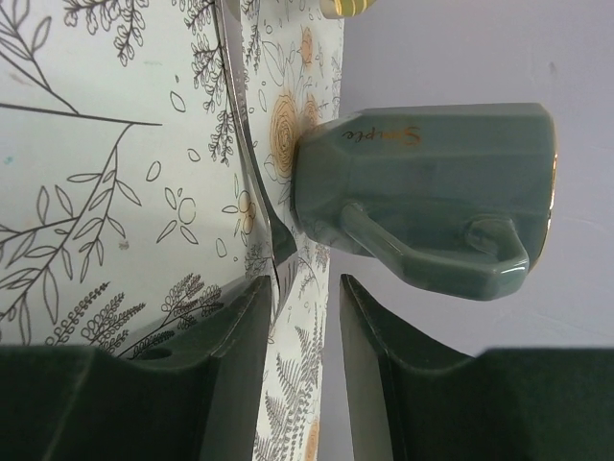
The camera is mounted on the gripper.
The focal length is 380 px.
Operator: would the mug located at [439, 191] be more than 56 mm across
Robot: yes
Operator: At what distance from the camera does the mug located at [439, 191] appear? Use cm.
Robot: around 15.6 cm
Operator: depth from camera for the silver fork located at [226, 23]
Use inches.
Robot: around 4.6 in
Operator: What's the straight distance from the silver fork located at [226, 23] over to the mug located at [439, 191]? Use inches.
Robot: around 4.0 in
